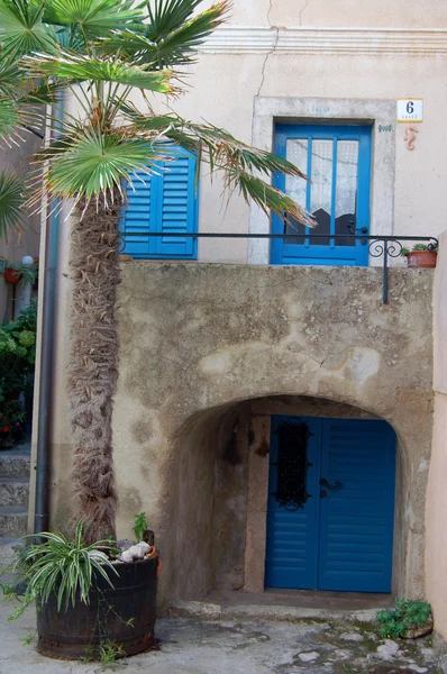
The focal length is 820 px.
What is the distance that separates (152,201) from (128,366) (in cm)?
184

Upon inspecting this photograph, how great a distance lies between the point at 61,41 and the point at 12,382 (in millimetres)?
4320

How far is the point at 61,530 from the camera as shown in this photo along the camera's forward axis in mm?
7348

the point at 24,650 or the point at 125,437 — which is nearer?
the point at 24,650

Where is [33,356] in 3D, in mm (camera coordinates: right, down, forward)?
(-2168, 224, 9336)

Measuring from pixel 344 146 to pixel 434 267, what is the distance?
1878 mm

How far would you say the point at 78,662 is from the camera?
5.64 m

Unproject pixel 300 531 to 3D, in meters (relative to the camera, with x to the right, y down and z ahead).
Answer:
(0.87, 2.21, 9.28)

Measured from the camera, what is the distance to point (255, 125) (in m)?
7.84

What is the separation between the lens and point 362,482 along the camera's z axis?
30.4ft

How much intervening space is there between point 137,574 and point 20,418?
12.9 ft

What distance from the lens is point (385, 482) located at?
9.20 meters

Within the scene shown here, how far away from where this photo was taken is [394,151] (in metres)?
7.78

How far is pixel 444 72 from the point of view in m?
7.80

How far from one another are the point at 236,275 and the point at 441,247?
1687mm

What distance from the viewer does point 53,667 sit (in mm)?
5566

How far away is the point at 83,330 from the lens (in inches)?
235

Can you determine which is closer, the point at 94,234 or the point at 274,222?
the point at 94,234

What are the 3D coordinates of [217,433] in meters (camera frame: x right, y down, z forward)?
(-0.07, 1.03, 8.78)

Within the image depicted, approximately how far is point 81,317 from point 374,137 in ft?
11.7
